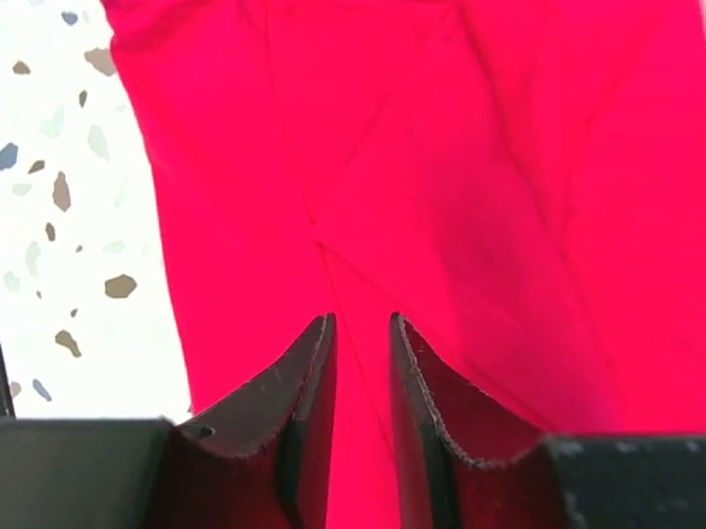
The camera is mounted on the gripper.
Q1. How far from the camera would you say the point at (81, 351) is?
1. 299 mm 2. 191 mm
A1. 1. 299 mm

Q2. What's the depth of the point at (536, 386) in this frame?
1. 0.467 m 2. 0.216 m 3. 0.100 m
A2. 2. 0.216 m

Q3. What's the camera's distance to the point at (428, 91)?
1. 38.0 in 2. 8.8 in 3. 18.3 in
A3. 2. 8.8 in

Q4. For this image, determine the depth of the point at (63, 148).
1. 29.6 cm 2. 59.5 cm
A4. 1. 29.6 cm

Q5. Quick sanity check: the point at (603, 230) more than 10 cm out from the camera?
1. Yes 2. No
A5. 1. Yes

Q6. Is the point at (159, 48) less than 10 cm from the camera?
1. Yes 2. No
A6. 2. No

